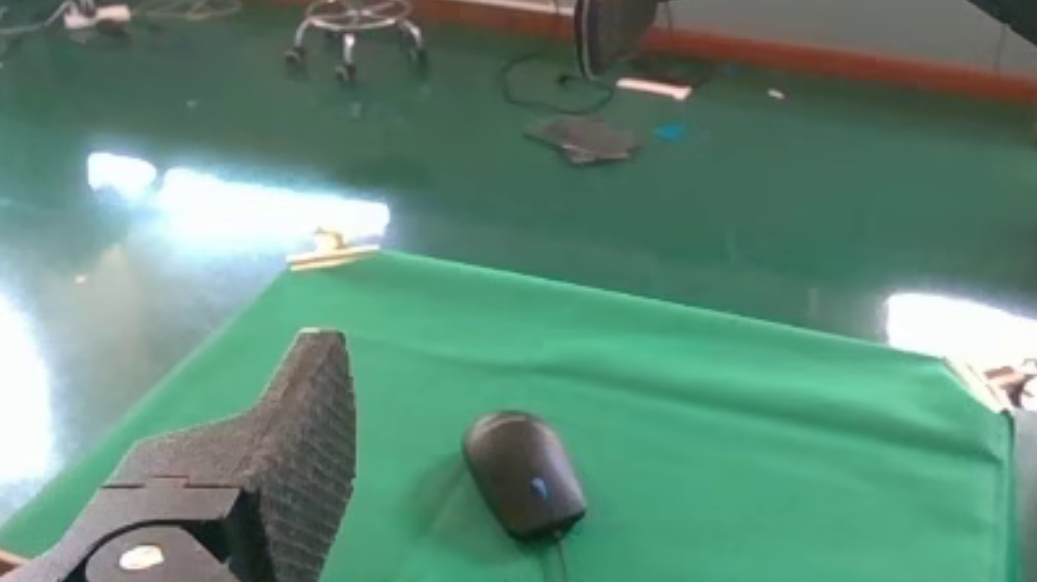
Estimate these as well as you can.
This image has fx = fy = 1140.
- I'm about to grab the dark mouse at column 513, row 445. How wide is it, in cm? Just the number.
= 5.8
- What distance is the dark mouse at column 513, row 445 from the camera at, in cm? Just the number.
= 72.1
